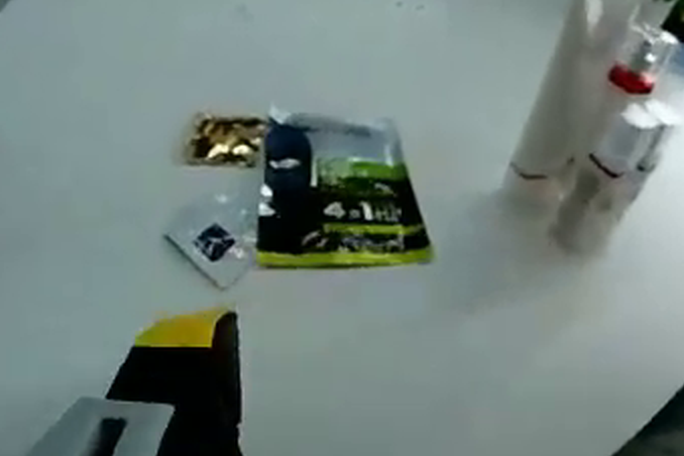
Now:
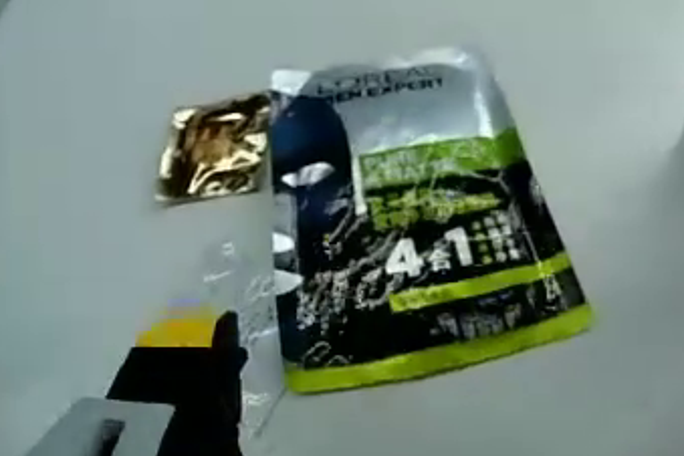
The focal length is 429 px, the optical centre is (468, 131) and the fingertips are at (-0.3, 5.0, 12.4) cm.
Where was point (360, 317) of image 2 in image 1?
[305, 233]
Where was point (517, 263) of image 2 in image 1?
[395, 223]
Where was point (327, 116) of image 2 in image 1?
[300, 137]
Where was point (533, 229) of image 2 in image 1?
[407, 211]
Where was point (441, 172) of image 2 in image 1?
[360, 175]
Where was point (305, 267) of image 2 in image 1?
[277, 207]
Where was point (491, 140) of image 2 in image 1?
[390, 166]
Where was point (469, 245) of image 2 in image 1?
[371, 210]
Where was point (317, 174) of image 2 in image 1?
[290, 164]
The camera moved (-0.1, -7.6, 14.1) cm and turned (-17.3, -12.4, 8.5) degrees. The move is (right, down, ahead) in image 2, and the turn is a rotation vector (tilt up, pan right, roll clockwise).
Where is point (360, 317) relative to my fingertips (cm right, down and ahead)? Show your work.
In image 1: (305, 233)
Lens distortion: large, but it mostly cancels out here
With the camera's turn undone = (305, 233) rotated by (17.3, 12.4, -8.5) degrees = (414, 114)
Shift in y = 114 - 317 = -203 px
Pixels from centre = 114 - 131 = -17 px
Depth = (focal length * move down - pixels from centre * move ahead) / shift = (429 * (-7.6) - (-17) * 14.1) / (-203) = (-3260.4 - (-239.7)) / (-203) = -3020.7 / (-203) = 14.9 cm
Right of the camera ~ -4.1 cm
Down from the camera ~ 7.1 cm
From the fingertips = (right, down, depth) - fingertips = (-4.1, 7.1, 14.9) - (-0.3, 5.0, 12.4) = (-3.8, 2.1, 2.5) cm
Between the fingers? no
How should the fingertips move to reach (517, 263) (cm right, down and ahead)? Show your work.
In image 1: (395, 223)
Lens distortion: small
With the camera's turn undone = (395, 223) rotated by (17.3, 12.4, -8.5) degrees = (494, 94)
Shift in y = 94 - 263 = -169 px
Pixels from centre = 94 - 131 = -37 px
Depth = (focal length * move down - pixels from centre * move ahead) / shift = (429 * (-7.6) - (-37) * 14.1) / (-169) = (-3260.4 - (-521.7)) / (-169) = -2738.7 / (-169) = 16.2 cm
Right of the camera ~ 1.9 cm
Down from the camera ~ 5.2 cm
From the fingertips = (right, down, depth) - fingertips = (1.9, 5.2, 16.2) - (-0.3, 5.0, 12.4) = (2.2, 0.2, 3.8) cm
Between the fingers? no
